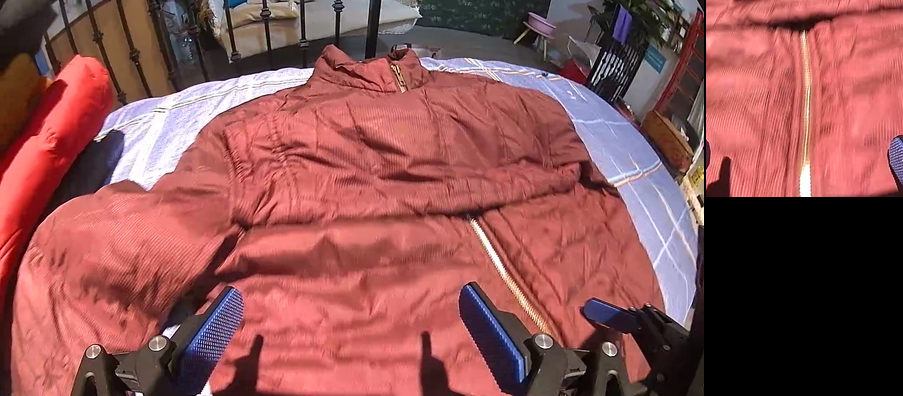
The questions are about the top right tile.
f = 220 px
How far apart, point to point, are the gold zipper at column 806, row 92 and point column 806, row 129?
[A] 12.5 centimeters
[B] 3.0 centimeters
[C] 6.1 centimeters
[B]
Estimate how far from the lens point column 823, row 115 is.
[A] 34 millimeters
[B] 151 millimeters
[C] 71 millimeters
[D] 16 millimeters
[B]
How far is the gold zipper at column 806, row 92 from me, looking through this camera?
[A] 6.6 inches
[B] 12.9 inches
[A]
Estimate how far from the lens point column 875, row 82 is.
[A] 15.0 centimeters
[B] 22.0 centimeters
[A]
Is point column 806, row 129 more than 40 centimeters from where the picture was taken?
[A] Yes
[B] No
[B]
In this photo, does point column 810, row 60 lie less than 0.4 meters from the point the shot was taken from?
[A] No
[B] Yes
[B]
